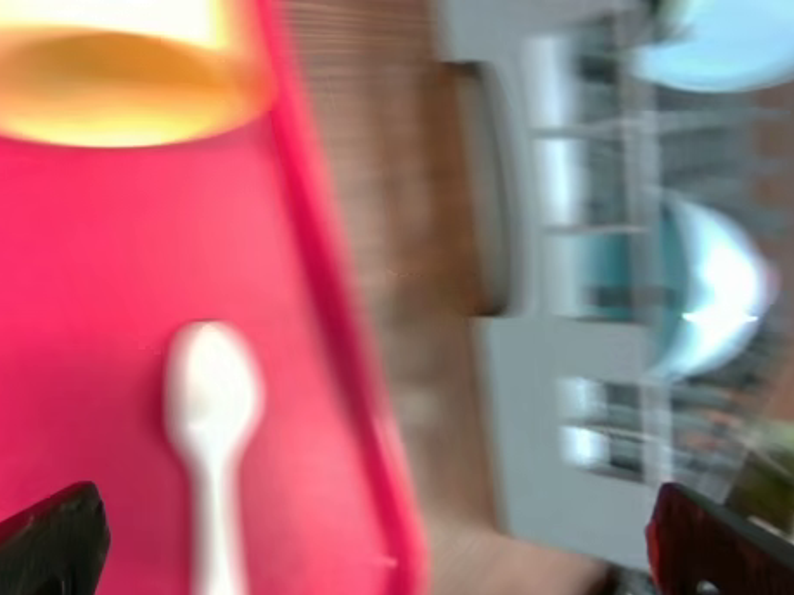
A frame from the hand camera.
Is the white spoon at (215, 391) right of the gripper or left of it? Left
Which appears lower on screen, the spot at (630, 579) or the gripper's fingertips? The spot at (630, 579)
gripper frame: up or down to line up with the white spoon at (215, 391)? Down
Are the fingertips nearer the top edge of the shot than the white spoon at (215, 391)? No
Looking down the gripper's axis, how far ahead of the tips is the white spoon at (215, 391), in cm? 10.2 centimetres
